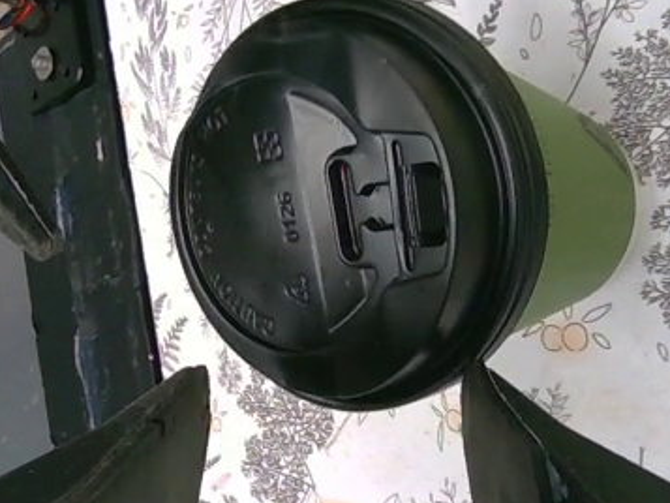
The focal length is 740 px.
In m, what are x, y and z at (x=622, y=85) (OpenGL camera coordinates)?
(0.090, 0.052, -0.232)

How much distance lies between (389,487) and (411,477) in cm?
1.3

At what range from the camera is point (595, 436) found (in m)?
0.240

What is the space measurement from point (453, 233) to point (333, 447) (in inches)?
8.15

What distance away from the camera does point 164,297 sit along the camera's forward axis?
38.8 centimetres

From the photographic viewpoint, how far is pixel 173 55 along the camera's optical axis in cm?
37.5

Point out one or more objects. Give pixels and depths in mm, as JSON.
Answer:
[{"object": "lid", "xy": [361, 198], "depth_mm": 142}]

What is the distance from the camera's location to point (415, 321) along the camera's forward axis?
5.37 inches

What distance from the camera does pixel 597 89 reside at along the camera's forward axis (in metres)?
0.236

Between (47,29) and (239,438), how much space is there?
0.888 feet

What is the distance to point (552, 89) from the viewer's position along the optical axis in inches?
9.70

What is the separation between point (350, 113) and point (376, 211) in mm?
19

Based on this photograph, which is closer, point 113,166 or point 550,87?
point 550,87

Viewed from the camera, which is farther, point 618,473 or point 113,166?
point 113,166

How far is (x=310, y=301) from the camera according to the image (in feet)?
0.499

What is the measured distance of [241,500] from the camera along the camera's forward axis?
35.6cm

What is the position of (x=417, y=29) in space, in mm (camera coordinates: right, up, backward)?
(15, 41, -139)

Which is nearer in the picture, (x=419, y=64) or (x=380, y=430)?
(x=419, y=64)
